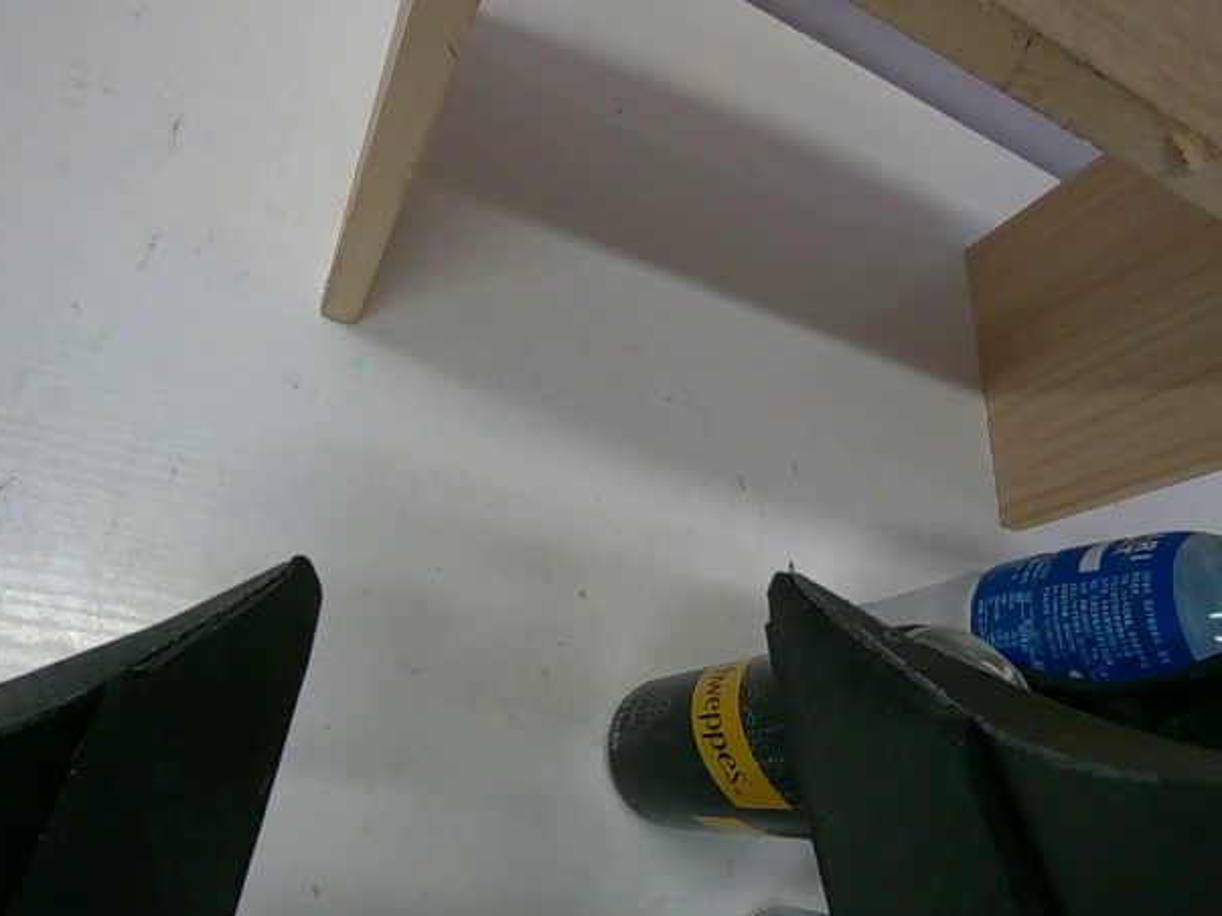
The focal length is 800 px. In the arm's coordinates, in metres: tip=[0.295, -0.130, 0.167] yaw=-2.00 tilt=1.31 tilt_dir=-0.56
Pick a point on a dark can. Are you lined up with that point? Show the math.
Dark can: pixel (698, 748)
Going straight down, the gripper lands at: (359, 693)
Error right in the image ≈ 0.093 m
Error up in the image ≈ -0.019 m
Image right, in the arm's axes = (cos(yaw), sin(yaw)) = (cos(-2.00), sin(-2.00)) = (-0.416, -0.909)
Image up, in the arm's axes = (-sin(yaw), cos(yaw)) = (0.909, -0.416)
Move = error right × image right + error up × image up = 0.093 × (-0.416, -0.909) + (-0.019) × (0.909, -0.416) = (-0.056, -0.077) m
Goal = tip + move = (0.295, -0.130) + (-0.056, -0.077) = (0.239, -0.207) m
Length of the move = √((-0.056)² + (-0.077)²) = 0.095 m
Lined up (within 0.02 m)? 0.095 ≥ 0.02, so no
